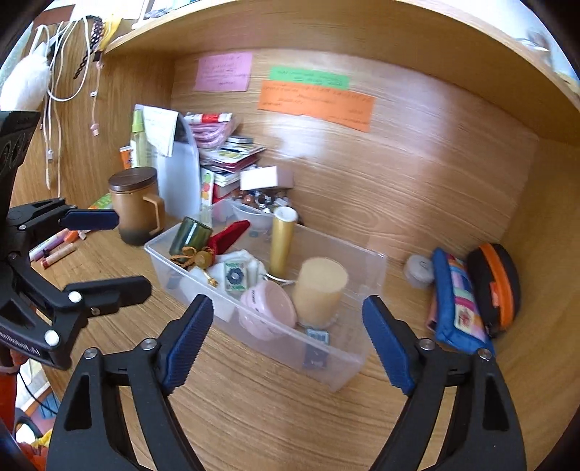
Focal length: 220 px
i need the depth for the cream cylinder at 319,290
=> 22.2 cm or so.
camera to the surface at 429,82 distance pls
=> About 23.3 cm.
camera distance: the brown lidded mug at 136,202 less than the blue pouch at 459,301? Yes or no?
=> No.
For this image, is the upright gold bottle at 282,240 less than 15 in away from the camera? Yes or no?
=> Yes.
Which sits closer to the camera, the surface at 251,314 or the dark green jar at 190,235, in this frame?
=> It looks like the surface at 251,314 is nearer.
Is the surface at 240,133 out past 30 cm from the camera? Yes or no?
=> Yes.
